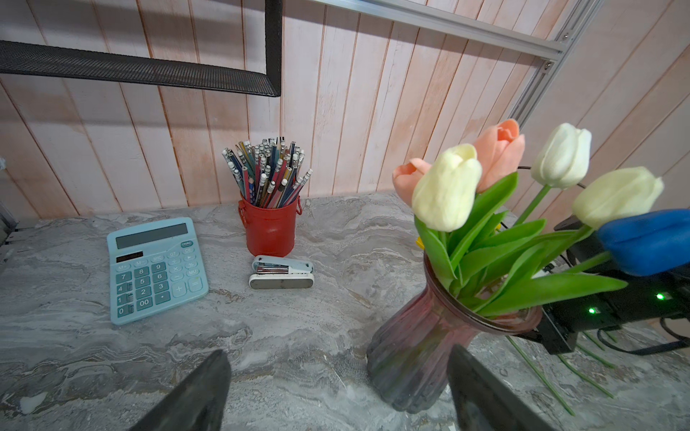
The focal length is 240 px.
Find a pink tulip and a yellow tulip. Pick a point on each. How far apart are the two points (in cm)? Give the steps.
Pink tulip: at (499, 144), depth ≈ 14.1 cm
Yellow tulip: at (446, 187), depth ≈ 12.6 cm
Gap in the image plane ≈ 4.5 cm
Depth gap = 14.1 - 12.6 = 1.5 cm
Straight-line distance = sqrt(gap in the image plane^2 + depth gap^2) = sqrt(4.5^2 + 1.5^2) = 4.7 cm
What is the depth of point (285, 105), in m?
0.476
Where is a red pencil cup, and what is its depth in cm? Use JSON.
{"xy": [269, 225], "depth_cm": 39.2}
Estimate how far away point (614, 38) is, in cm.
53.0
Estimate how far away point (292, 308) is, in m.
0.384
